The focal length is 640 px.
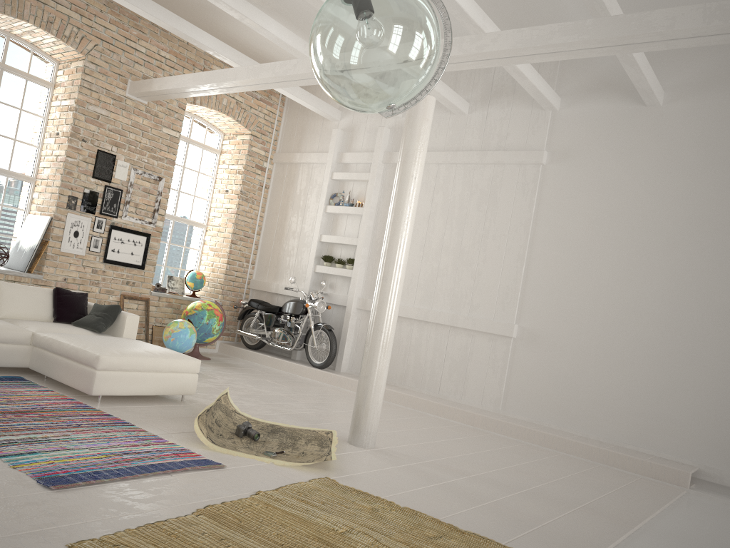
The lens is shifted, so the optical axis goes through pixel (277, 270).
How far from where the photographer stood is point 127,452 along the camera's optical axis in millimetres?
4055

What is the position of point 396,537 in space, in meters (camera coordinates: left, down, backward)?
(-0.63, 1.42, -3.39)

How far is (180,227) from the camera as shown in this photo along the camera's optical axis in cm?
1063

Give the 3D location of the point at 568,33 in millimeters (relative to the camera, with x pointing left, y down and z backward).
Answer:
(-2265, -1841, -4945)

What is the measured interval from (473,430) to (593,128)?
13.0ft

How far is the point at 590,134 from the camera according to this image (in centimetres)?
782

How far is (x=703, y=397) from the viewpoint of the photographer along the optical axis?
670 centimetres

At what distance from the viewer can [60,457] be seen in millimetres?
3712

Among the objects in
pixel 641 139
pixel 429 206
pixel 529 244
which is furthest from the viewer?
pixel 429 206

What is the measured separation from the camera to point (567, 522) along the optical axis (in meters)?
4.30

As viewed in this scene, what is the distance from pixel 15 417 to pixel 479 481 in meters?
3.52

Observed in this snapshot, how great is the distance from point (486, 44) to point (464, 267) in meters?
3.81

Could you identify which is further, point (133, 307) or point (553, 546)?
point (133, 307)

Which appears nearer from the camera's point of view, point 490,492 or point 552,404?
point 490,492

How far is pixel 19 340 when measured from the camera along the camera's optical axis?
5.78 m

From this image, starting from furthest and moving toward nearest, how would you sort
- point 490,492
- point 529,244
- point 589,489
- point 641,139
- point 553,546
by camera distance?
point 529,244, point 641,139, point 589,489, point 490,492, point 553,546

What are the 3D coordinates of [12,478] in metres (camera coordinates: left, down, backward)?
(1.35, 1.06, -3.25)

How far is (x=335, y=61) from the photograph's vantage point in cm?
228

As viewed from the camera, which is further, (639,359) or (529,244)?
(529,244)

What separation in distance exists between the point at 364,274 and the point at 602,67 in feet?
13.5

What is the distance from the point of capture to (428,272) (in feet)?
29.4

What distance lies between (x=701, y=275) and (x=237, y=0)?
5833 mm

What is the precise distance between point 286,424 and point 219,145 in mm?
6430
